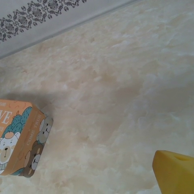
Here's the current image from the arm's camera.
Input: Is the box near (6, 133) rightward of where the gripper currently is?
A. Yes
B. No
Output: B.
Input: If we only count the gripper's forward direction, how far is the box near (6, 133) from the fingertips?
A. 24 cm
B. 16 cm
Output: B.
